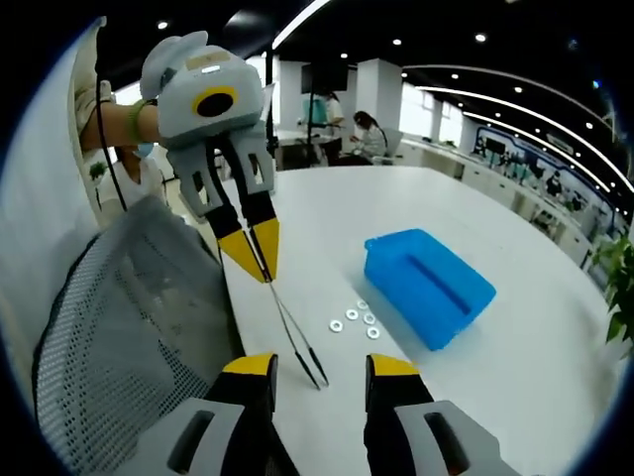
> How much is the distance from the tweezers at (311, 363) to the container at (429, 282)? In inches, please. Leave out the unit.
8.3
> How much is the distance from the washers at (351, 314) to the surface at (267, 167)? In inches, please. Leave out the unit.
7.3
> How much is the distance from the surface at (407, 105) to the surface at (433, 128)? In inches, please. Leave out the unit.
49.4
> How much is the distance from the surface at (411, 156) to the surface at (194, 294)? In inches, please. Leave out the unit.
134.0
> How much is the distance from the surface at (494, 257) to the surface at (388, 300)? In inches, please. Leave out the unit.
13.1
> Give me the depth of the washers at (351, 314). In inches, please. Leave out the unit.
9.5
